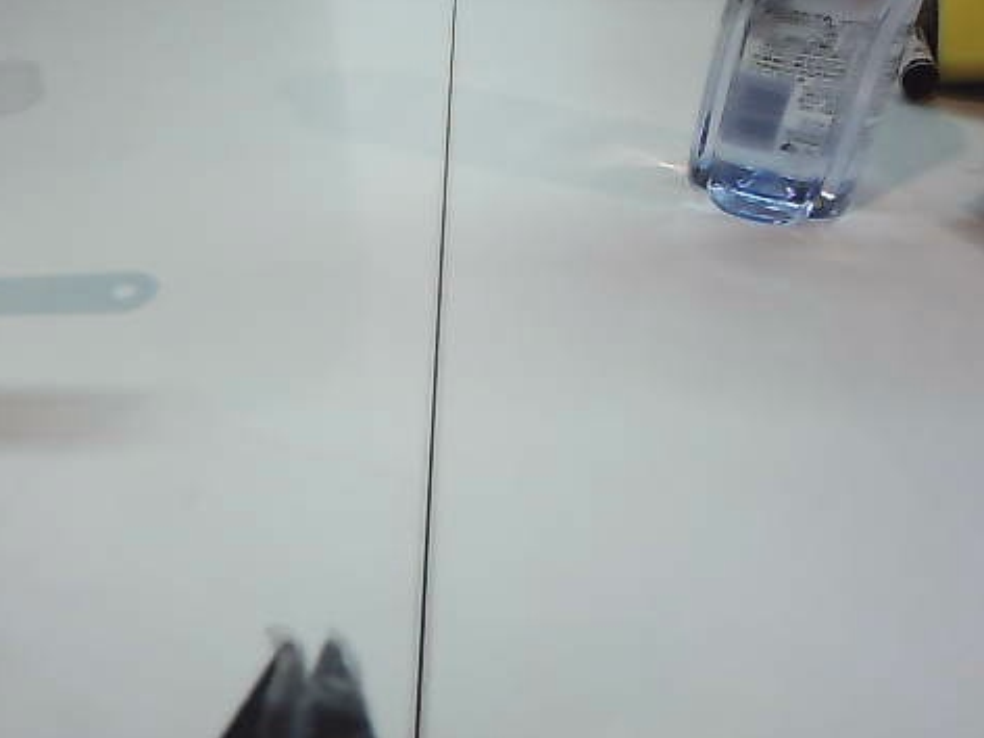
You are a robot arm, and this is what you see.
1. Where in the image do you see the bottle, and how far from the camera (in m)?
(818, 1), 0.319 m
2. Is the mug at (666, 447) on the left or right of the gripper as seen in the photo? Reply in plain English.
I can't spot any mug.
